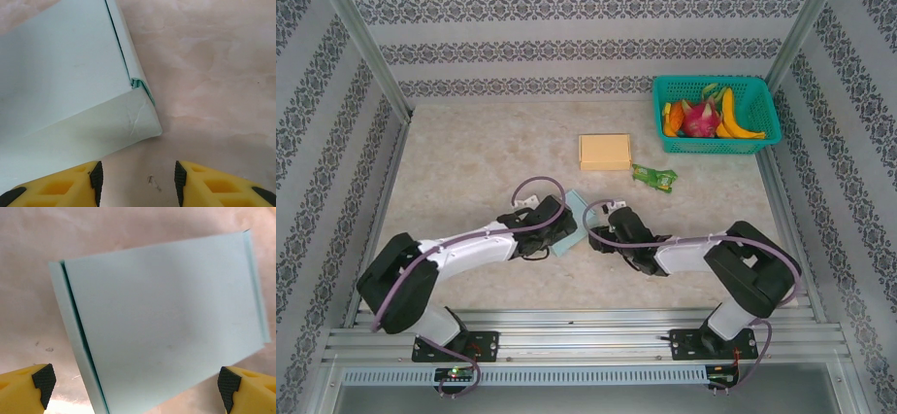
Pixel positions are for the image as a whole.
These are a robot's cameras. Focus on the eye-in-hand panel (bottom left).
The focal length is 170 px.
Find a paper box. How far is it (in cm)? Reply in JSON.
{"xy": [163, 319], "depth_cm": 10.9}
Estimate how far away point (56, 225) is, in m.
0.127
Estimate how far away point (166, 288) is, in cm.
11.0
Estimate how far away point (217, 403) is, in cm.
18.4
